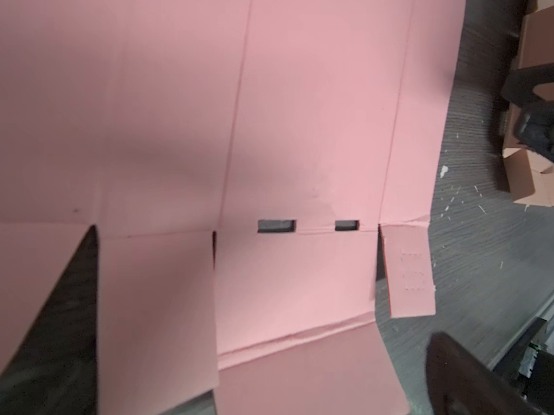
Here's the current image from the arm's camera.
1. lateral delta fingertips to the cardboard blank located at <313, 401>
Estimate: 2 cm to the right.
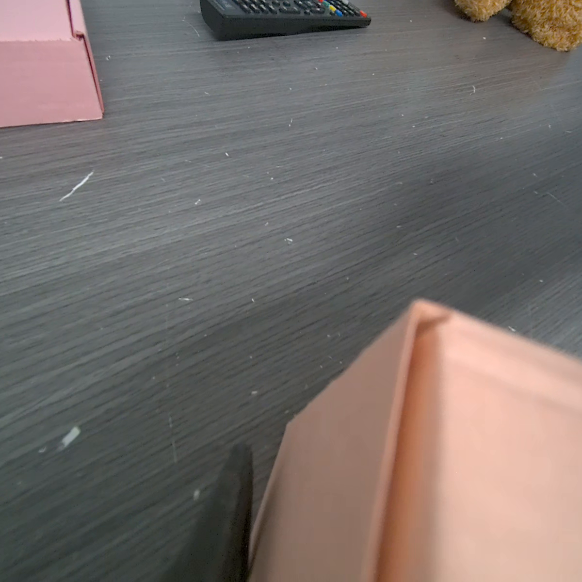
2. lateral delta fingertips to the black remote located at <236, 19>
Estimate: 3 cm to the left.
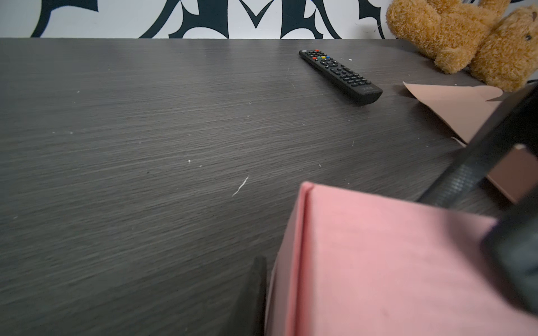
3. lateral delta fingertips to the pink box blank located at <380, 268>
Estimate: 3 cm to the right.
